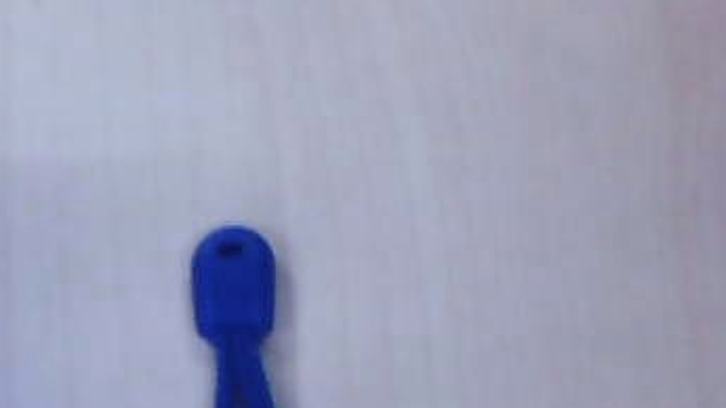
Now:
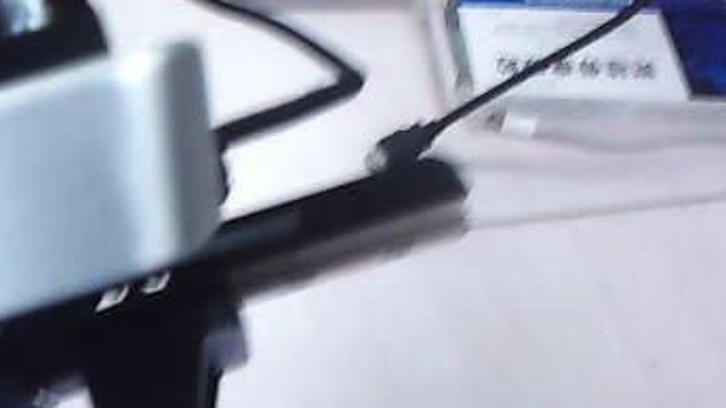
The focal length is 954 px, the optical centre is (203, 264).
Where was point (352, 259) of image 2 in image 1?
moved
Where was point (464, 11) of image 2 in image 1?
out of view
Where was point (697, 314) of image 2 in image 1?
out of view
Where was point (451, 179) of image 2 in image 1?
moved
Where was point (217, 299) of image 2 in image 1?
moved
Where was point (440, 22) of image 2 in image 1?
out of view
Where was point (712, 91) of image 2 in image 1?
out of view
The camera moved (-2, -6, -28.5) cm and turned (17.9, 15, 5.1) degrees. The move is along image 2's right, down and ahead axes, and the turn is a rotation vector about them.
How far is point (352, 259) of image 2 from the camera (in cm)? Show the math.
Match in image 1: it moved, so can't triangulate
Depth ≈ 18.2 cm
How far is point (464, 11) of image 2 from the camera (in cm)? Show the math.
Match in image 1: out of view, so can't triangulate
Depth ≈ 61.3 cm
